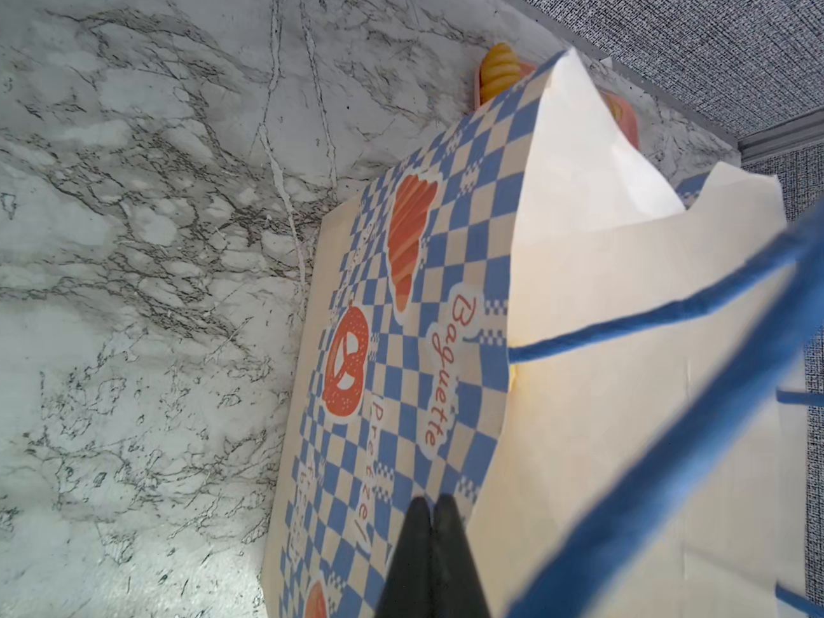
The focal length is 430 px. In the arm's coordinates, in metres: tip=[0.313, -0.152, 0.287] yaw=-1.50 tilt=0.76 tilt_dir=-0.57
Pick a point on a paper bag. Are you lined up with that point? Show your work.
Paper bag: at (427, 397)
Where the gripper would land if lowered vertically: (245, 387)
Offset right in the picture ≈ 0.024 m
Offset up in the picture ≈ 0.019 m, ignoring height (the point only appears below the landing spot because of the viewpoint)
Picture right, in the arm's axes = (cos(yaw), sin(yaw)) = (cos(-1.50), sin(-1.50)) = (0.071, -0.997)
Picture up, in the arm's axes = (-sin(yaw), cos(yaw)) = (0.997, 0.071)
Move = offset right × picture right + offset up × picture up = 0.024 × (0.071, -0.997) + 0.019 × (0.997, 0.071) = (0.021, -0.023) m
Target = tip + move = (0.313, -0.152) + (0.021, -0.023) = (0.334, -0.175) m
Length of the move = √(0.021² + (-0.023)²) = 0.031 m
Lined up (within 0.02 m)? 0.031 ≥ 0.02, so no
